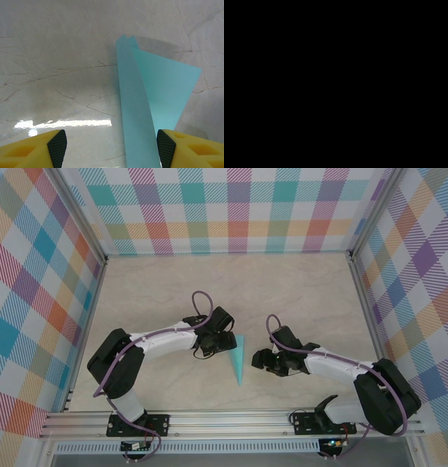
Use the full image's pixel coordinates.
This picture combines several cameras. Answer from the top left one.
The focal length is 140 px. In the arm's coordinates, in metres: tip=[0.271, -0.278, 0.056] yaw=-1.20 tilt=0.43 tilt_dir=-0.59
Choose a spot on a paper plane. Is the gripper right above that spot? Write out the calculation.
Paper plane: pixel (140, 112)
Where the gripper would land: (96, 114)
Offset right in the picture ≈ 0.033 m
Offset up in the picture ≈ 0.005 m
Picture right, in the arm's axes = (cos(yaw), sin(yaw)) = (cos(-1.20), sin(-1.20)) = (0.362, -0.932)
Picture up, in the arm's axes = (-sin(yaw), cos(yaw)) = (0.932, 0.362)
Move = offset right × picture right + offset up × picture up = 0.033 × (0.362, -0.932) + 0.005 × (0.932, 0.362) = (0.017, -0.029) m
New position = tip + move = (0.271, -0.278) + (0.017, -0.029) = (0.288, -0.307) m
Length of the move = √(0.017² + (-0.029)²) = 0.034 m
Lined up (within 0.02 m)? 0.034 ≥ 0.02, so no
